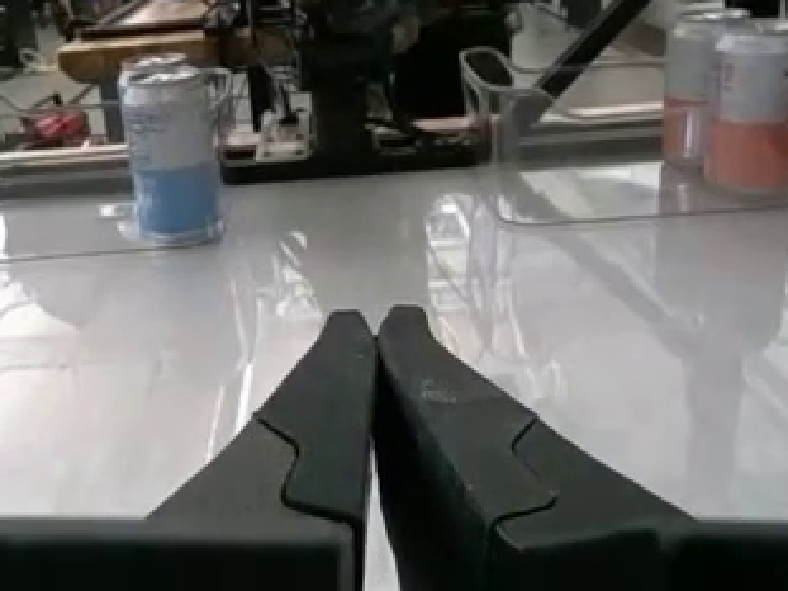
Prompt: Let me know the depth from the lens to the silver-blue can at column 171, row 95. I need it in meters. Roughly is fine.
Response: 0.61

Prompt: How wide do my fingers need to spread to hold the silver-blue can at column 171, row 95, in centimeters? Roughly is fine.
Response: 7

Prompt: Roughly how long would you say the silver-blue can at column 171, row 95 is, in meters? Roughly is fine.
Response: 0.13

